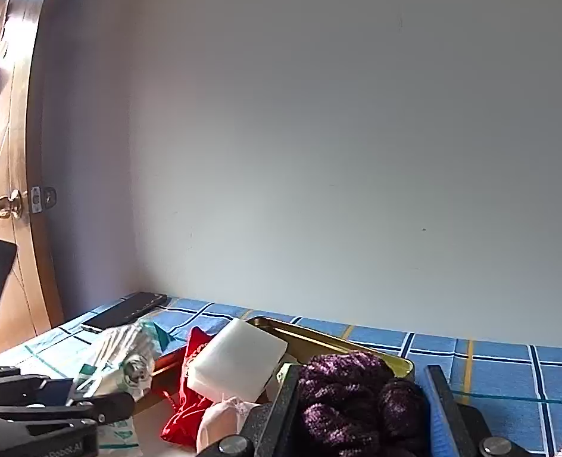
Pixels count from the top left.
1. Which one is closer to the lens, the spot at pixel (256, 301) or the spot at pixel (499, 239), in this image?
The spot at pixel (499, 239).
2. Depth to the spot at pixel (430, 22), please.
Approximately 14.5 inches.
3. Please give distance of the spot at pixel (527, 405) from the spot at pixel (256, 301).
Approximately 15.7 inches.
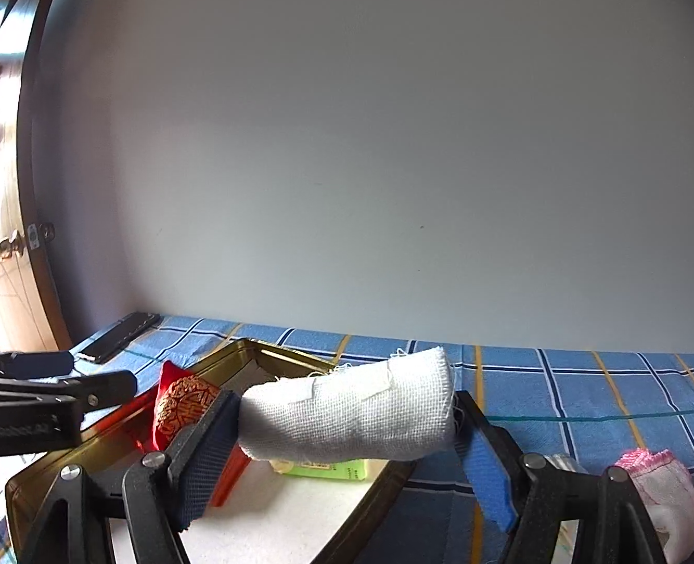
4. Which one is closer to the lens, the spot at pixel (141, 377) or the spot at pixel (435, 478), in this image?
The spot at pixel (435, 478).
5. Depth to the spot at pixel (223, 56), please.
Approximately 12.8 inches.
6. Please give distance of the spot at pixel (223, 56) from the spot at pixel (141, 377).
Approximately 16.8 inches.
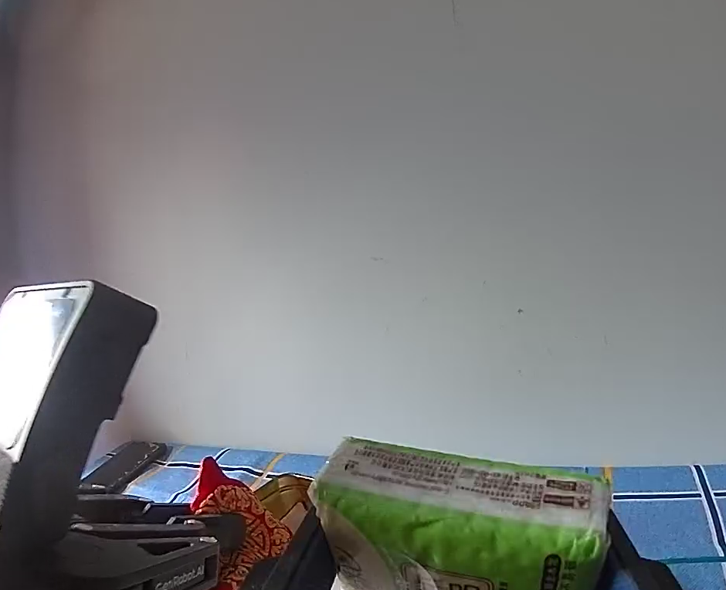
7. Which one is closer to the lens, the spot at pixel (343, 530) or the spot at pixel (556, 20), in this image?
The spot at pixel (343, 530).
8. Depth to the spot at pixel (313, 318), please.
Approximately 17.1 inches.
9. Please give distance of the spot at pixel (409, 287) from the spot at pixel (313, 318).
Approximately 3.8 inches.
